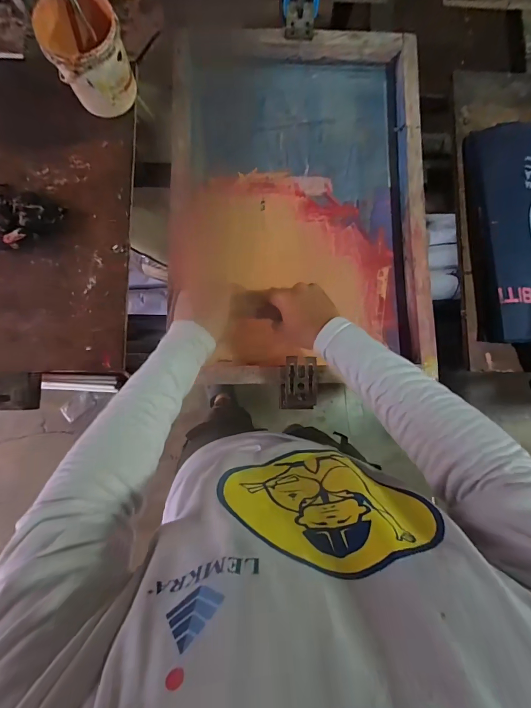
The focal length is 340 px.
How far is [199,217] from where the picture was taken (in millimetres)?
615

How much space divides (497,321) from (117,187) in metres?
0.730

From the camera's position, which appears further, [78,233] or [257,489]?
[78,233]

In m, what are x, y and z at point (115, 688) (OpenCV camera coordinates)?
(-0.073, 0.162, 0.165)

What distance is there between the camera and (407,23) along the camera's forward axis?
2.506ft

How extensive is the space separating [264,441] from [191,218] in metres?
0.411

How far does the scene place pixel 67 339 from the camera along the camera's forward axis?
59.6cm

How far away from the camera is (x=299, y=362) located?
0.566 meters

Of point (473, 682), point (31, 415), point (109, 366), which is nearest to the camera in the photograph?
point (473, 682)

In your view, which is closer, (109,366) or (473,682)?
(473,682)

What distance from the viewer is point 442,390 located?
15.21 inches

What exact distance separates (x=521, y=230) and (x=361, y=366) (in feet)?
1.577

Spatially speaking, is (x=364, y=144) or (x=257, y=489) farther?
(x=364, y=144)

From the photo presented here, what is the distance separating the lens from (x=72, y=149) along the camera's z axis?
2.106ft

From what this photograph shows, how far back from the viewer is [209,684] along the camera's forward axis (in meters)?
0.158

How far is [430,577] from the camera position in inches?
8.65

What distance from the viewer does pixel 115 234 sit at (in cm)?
62.1

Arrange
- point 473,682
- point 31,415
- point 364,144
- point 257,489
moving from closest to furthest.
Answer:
point 473,682 → point 257,489 → point 364,144 → point 31,415

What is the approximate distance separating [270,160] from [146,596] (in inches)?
26.82

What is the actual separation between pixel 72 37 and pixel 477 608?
93.0cm

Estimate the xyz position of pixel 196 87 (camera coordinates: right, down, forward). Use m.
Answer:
(-0.127, -0.494, 0.631)

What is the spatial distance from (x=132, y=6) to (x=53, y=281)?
2.069m

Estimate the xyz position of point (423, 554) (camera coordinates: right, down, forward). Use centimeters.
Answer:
(11.3, 14.3, 24.3)
